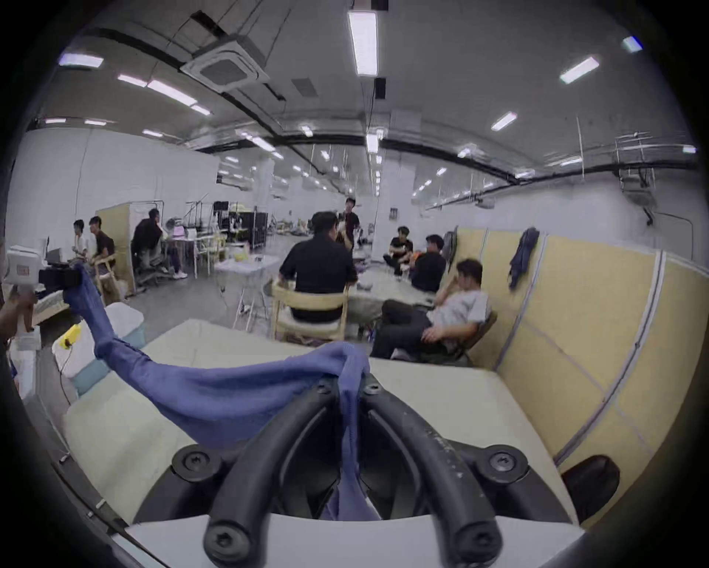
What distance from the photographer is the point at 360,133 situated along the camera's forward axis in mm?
5322

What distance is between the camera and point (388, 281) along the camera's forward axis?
2.760 meters

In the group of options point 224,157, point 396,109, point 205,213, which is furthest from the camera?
point 224,157

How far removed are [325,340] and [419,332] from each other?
0.684 metres

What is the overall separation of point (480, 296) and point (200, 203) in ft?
19.137

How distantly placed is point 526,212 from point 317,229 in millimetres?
7968

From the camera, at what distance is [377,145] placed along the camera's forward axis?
4.732 metres

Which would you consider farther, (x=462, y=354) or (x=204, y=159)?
(x=204, y=159)

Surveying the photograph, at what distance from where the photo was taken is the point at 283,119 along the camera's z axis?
508.5 cm

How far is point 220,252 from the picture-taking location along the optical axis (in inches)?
149.30

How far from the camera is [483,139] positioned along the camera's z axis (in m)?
5.374

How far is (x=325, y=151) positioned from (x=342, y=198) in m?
1.941

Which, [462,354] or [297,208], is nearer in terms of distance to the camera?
[462,354]

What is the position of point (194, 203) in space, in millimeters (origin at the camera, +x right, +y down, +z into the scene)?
(-3916, -1969, 3895)

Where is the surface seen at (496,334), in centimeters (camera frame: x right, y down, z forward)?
(124.0, 43.9, 153.9)

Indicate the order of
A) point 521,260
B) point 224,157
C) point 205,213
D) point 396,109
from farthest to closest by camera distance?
point 224,157 → point 396,109 → point 205,213 → point 521,260

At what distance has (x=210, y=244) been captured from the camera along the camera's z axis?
362.4 cm

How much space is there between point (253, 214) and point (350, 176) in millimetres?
3692

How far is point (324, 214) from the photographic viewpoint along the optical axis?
1479mm

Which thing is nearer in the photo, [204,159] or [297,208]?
[204,159]

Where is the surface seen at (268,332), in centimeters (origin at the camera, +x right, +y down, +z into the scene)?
(-89.9, 49.4, 202.8)

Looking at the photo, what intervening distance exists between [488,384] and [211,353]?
1489mm

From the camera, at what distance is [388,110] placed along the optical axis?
5.329 metres
